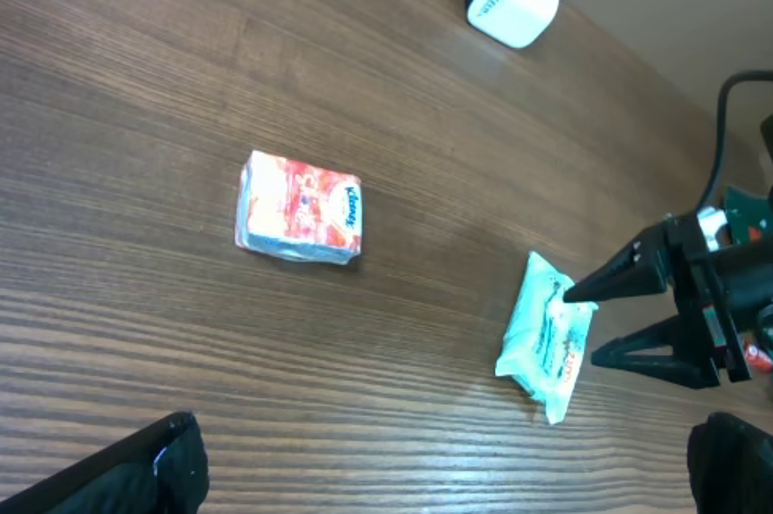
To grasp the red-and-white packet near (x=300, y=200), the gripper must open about 7 centimeters.
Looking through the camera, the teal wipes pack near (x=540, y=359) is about 40 centimeters away.
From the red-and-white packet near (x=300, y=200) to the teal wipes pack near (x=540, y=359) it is 22 centimeters.
